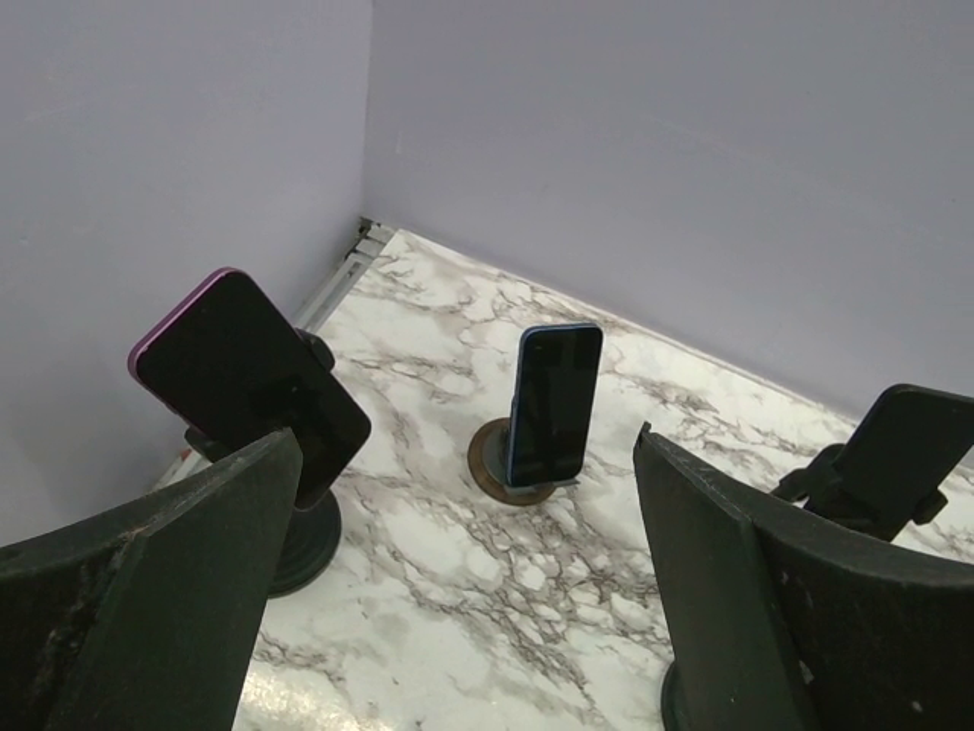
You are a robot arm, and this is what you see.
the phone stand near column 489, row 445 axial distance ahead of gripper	0.231 metres
